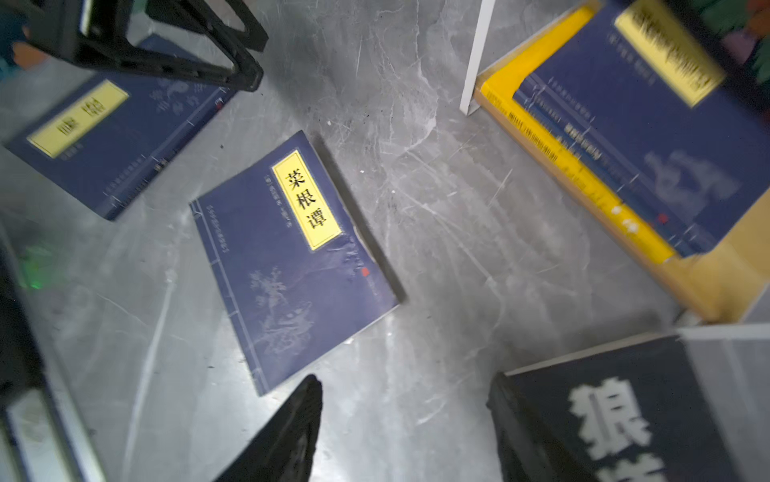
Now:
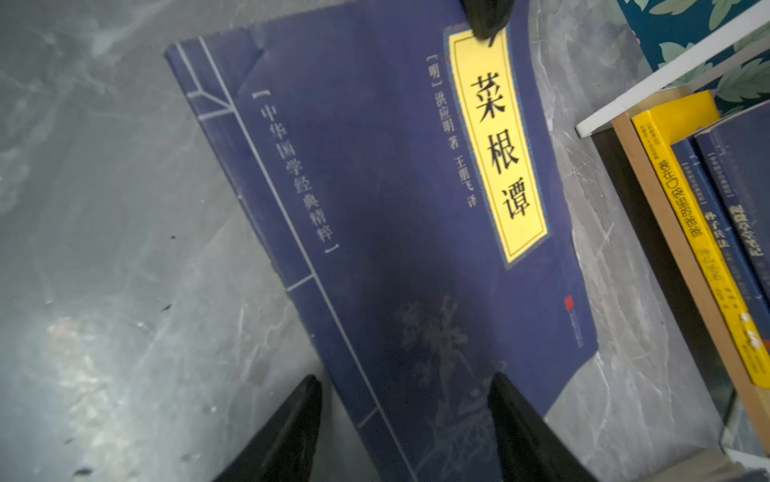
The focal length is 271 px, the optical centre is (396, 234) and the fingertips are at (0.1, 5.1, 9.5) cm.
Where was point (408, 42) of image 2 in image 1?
[256, 176]
